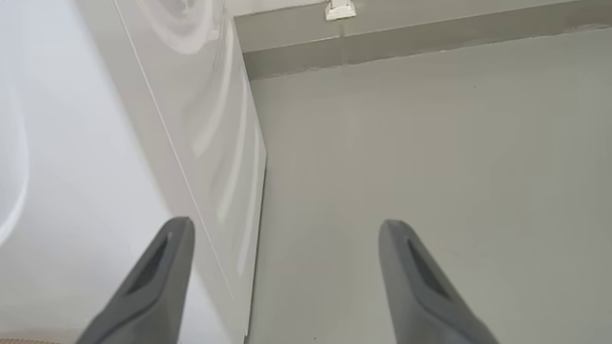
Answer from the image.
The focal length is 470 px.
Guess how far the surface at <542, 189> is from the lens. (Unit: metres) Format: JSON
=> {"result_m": 0.683}
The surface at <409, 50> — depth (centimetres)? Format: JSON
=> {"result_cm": 105.6}
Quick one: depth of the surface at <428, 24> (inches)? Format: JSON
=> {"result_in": 40.3}
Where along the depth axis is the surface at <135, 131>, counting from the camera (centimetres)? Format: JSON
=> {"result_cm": 32.8}
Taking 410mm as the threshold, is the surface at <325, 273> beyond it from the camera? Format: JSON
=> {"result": true}
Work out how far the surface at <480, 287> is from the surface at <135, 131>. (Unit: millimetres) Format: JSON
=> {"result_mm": 442}
